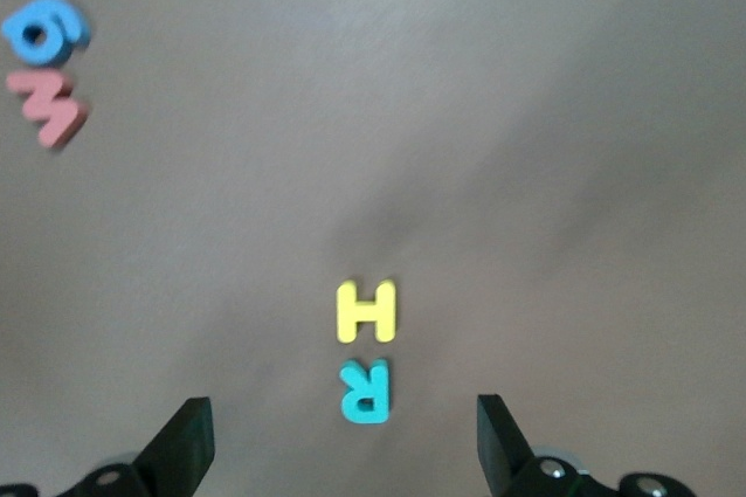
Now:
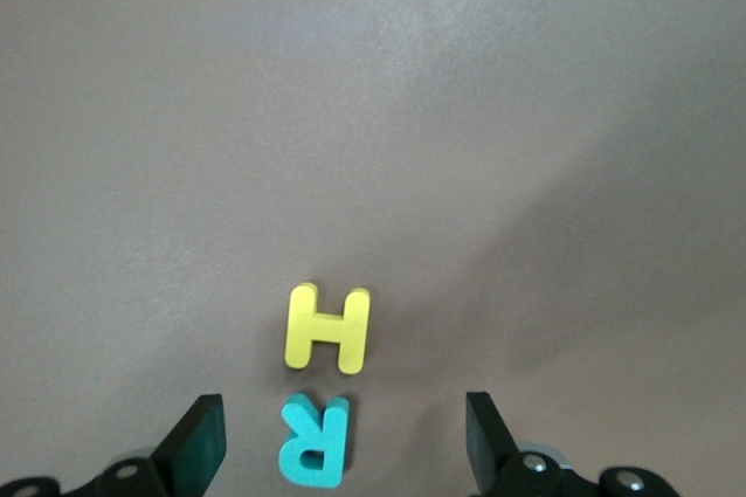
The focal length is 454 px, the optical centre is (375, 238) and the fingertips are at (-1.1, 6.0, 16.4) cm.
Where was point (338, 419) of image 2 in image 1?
[381, 374]
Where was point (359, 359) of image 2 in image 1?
[391, 331]
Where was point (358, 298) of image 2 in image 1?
[386, 288]
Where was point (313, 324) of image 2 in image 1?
[356, 310]
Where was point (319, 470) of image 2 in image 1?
[371, 411]
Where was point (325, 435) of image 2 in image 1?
[373, 387]
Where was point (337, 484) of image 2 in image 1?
[385, 420]
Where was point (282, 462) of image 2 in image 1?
[344, 409]
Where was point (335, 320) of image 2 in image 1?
[371, 305]
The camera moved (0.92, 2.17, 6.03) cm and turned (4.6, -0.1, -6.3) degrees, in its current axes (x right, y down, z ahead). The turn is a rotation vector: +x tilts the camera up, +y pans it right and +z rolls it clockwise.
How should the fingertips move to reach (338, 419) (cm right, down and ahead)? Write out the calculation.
Same point in image 1: (381, 374)
Lens distortion: small
Without the rotation = (381, 374) rotated by (-4.6, 0.1, 6.3) degrees = (365, 415)
Disparity in x = 365 - 338 = 27 px
Pixels from centre = 365 - 375 = -10 px
Depth = (focal length * move right - pixels from centre * move ahead) / disparity = (454 * 0.92 - (-10) * 6.03) / 27 = (417.68 - (-60.3)) / 27 = 477.98 / 27 = 17.7 cm
Right of the camera = (x - centre x) * depth / focal length = (338 - 375) * 17.7 / 454 = -1.4 cm
Down from the camera = (y - centre y) * depth / focal length = (419 - 238) * 17.7 / 454 = 7.1 cm
Offset = (right, down, depth) - fingertips = (-1.4, 7.1, 17.7) - (-1.1, 6.0, 16.4) = (-0.3, 1.1, 1.3) cm
Between the fingers? maybe
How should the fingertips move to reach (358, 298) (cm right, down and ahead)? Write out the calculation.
Same point in image 1: (386, 288)
Lens distortion: small
Without the rotation = (386, 288) rotated by (-4.6, 0.1, 6.3) degrees = (379, 326)
Disparity in y = 326 - 298 = 28 px
Pixels from centre = 326 - 238 = 88 px
Depth = (focal length * move down - pixels from centre * move ahead) / disparity = (454 * 2.17 - 88 * 6.03) / 28 = (985.18 - 530.64) / 28 = 454.54 / 28 = 16.2 cm
Right of the camera = (x - centre x) * depth / focal length = (358 - 375) * 16.2 / 454 = -0.6 cm
Down from the camera = (y - centre y) * depth / focal length = (298 - 238) * 16.2 / 454 = 2.1 cm
Offset = (right, down, depth) - fingertips = (-0.6, 2.1, 16.2) - (-1.1, 6.0, 16.4) = (0.5, -3.9, -0.2) cm
Between the fingers? no
